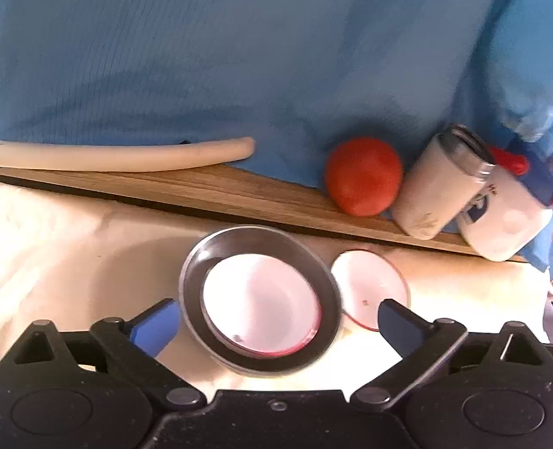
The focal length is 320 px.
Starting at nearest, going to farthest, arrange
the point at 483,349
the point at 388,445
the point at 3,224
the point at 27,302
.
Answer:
1. the point at 388,445
2. the point at 483,349
3. the point at 27,302
4. the point at 3,224

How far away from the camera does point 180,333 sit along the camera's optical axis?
0.236 meters

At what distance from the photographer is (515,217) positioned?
0.905ft

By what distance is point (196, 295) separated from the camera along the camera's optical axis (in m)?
0.219

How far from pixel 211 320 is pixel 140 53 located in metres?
0.204

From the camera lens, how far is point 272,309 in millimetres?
249

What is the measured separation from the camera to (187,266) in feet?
0.738

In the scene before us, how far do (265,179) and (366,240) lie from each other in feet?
0.455

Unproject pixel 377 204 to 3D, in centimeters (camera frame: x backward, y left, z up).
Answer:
(-27.6, -8.9, 1.8)

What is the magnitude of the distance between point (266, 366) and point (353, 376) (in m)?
0.100

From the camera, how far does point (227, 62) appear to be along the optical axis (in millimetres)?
234

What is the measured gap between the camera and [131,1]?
0.565ft

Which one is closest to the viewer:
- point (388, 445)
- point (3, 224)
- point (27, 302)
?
point (388, 445)

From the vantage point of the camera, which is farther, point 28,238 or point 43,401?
point 28,238

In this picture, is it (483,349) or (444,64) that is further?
(444,64)

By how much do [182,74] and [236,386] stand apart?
247 millimetres

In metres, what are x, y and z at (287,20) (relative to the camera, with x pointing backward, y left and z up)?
(-0.209, -0.008, 0.153)

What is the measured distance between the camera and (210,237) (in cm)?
24.7

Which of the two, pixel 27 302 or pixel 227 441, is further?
pixel 27 302

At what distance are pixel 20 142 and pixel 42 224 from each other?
0.262 ft

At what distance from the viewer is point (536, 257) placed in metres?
0.345

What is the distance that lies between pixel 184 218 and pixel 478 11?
30.7 cm

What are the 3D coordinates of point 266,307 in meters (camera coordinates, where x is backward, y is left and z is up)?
(-0.249, 0.008, -0.065)
